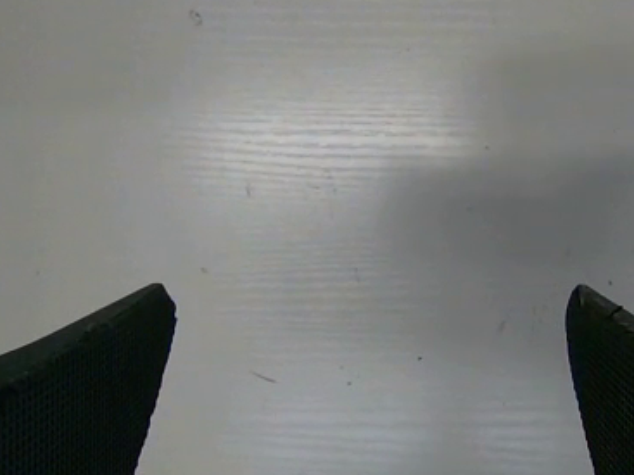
The actual distance between the point at 401,284 and the point at 270,313 is close to 0.064 metres.
From the lens, the point at 353,349 is about 0.319 metres away.
The estimated depth of the point at 588,78 from the camera is 0.275 metres.
The point at 310,232 sits 0.315 metres from the camera.
From where the picture was taken, the point at 270,313 is about 0.326 metres away.
